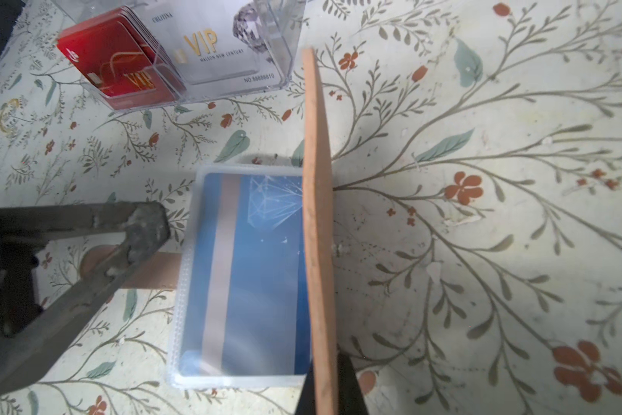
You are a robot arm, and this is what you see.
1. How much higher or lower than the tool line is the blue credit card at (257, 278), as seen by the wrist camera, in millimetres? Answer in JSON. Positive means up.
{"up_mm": 13}
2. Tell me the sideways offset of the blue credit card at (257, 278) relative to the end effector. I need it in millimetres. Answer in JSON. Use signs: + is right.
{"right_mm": -34}
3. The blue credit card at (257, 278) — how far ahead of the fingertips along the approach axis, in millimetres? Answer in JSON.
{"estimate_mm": 35}
